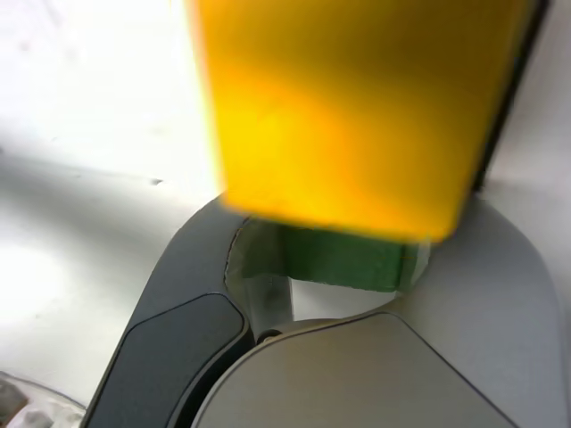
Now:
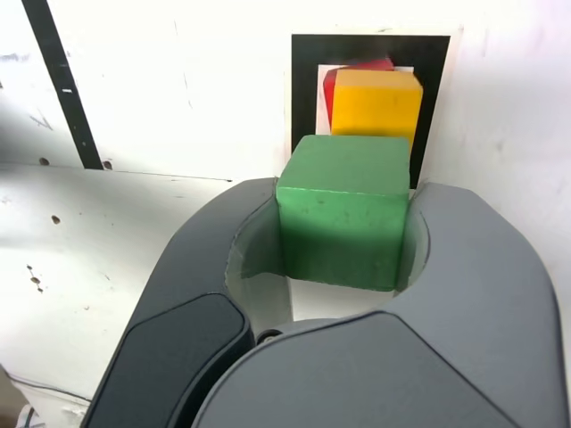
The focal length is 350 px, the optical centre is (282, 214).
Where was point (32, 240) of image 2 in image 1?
out of view
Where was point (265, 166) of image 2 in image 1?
[205, 162]
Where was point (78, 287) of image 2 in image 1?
[19, 293]
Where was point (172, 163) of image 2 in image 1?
[74, 150]
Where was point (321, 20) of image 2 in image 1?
out of view
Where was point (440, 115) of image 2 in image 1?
[543, 73]
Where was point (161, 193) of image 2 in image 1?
[73, 193]
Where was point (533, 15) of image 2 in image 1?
out of view
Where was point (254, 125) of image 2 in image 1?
[177, 90]
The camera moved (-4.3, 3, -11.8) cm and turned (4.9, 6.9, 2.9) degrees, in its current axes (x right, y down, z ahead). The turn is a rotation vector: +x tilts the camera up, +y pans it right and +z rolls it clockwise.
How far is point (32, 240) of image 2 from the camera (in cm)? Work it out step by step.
Match in image 1: out of view, so can't triangulate
Depth by eye ≈ 37.7 cm
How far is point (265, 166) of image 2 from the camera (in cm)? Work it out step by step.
Match in image 1: (205, 162)
Lens distortion: small
Corrected for the turn = (205, 162) rotated by (-4.9, -6.9, -2.9) degrees = (158, 196)
Disparity in x = 158 − 265 = -107 px
Pixels from centre = 158 − 282 = -124 px
Depth = (focal length × move right − pixels from centre × move ahead) / disparity = (350 × (-4.3) − (-124) × (-11.8)) / (-107) = (-1505 − 1463.2) / (-107) = -2968.2 / (-107) = 27.7 cm
